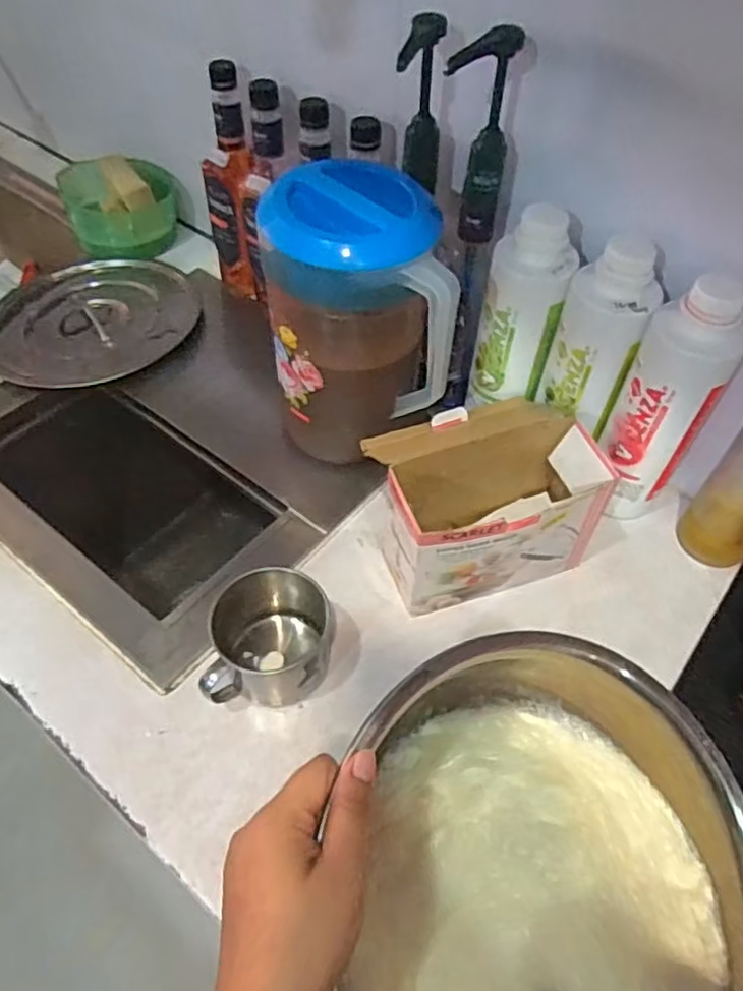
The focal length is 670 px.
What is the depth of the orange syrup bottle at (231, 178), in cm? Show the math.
Opposite edges: (219, 59), (233, 293)
Real size ~ 29.1 cm
Size in the image = sqrt((233 - 219)**2 + (293 - 59)**2) = 234 px
Distance from the camera = focal length * real size / size in the image = 670 * 29.1 / 234 = 83.3 cm
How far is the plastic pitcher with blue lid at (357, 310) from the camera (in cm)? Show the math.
Opposite edges: (317, 161), (359, 460)
Real size ~ 29.1 cm
Size in the image = sqrt((359 - 317)**2 + (460 - 161)**2) = 302 px
Distance from the camera = focal length * real size / size in the image = 670 * 29.1 / 302 = 64.6 cm
